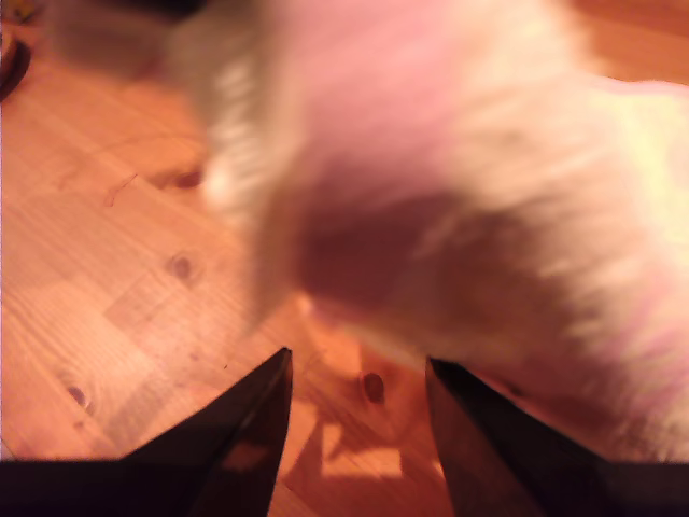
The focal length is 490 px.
- How far does point x=312, y=443 lie from the point of view of this shot?
- The camera is 25.6 cm from point x=312, y=443.
- depth of point x=85, y=397
- It's about 29.8 cm away.
- Need the closer of point x=304, y=475 and point x=4, y=251 to the camera.
- That would be point x=304, y=475.
- I'm trying to figure out if point x=392, y=442 or point x=97, y=472 is closer to the camera. Which?
- Point x=97, y=472, it seems.
